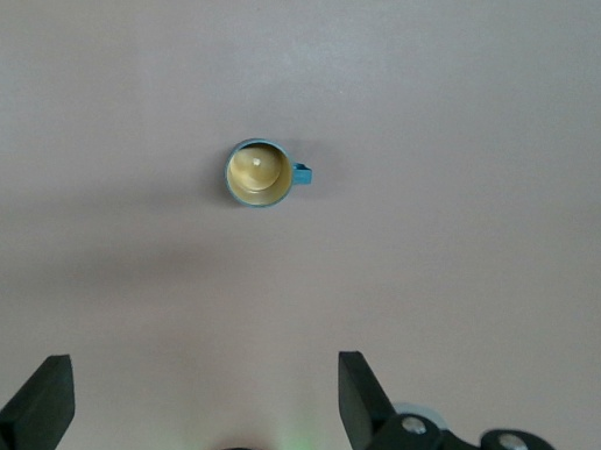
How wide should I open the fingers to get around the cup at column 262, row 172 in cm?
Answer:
Approximately 9.7 centimetres
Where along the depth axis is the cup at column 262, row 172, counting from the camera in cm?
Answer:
Approximately 62.8 centimetres
